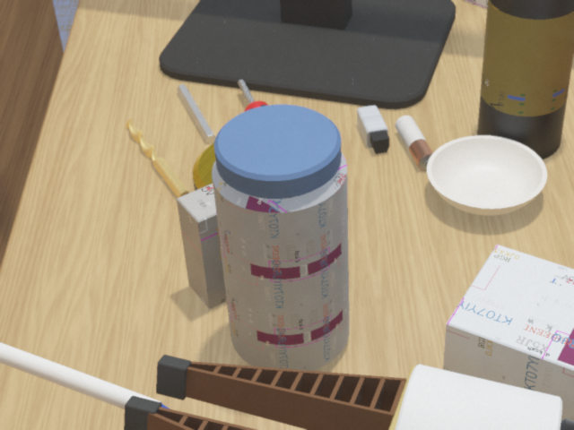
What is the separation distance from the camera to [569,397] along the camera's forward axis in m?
0.547

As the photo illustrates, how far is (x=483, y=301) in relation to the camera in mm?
572

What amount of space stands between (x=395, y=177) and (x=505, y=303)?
0.670ft

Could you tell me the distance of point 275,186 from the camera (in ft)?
1.741

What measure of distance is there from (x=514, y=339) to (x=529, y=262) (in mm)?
59

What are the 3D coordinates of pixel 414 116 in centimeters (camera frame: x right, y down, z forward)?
(9.6, -7.4, 81.2)

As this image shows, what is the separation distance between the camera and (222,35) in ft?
2.943

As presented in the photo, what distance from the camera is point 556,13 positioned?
0.688 m

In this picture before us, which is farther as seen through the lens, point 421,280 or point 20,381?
point 421,280

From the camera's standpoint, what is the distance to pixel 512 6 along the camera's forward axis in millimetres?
691

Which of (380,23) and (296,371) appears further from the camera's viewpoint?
(380,23)

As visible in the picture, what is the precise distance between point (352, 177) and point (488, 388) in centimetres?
32.5

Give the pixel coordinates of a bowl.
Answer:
[486,174]

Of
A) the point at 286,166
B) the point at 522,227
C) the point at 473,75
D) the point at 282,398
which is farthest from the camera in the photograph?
the point at 473,75

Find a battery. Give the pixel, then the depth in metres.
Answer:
(414, 141), 0.766 metres

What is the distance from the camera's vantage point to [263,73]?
2.789 feet

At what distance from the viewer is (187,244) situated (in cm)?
65.2

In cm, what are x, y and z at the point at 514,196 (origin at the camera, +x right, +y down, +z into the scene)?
(15.3, -1.2, 72.9)

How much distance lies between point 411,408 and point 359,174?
0.341 metres
